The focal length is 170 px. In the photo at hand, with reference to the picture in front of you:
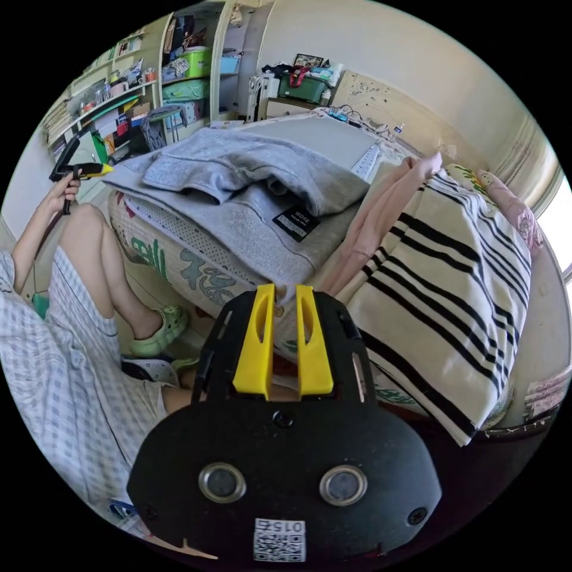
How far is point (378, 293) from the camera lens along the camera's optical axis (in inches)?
7.54

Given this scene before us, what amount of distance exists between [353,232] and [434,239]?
0.135m

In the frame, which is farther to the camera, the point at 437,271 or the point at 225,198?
the point at 225,198

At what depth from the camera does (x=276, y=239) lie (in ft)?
0.925

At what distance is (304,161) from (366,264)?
1.400ft

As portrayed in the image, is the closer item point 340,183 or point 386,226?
point 386,226

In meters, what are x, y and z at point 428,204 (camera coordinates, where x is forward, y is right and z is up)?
(0.169, 0.196, 0.122)

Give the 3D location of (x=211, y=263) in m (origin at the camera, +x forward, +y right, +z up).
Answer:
(0.318, -0.155, 0.056)

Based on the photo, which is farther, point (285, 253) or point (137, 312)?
point (137, 312)

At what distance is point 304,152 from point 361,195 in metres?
0.239

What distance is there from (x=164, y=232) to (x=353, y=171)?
618 millimetres

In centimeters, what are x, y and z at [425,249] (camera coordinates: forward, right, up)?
(17.4, 17.8, 5.4)

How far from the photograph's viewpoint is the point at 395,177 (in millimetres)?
287

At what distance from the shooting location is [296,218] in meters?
0.319

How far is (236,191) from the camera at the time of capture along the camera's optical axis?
304mm

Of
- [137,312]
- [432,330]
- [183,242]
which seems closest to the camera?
[432,330]

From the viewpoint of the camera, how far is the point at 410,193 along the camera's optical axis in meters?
0.219

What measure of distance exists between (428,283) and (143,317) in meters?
0.841

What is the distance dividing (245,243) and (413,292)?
253 mm

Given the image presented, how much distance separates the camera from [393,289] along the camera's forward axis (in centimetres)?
18.3

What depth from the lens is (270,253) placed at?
0.271m

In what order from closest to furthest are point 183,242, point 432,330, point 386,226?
point 432,330, point 386,226, point 183,242

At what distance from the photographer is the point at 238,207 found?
0.283 meters
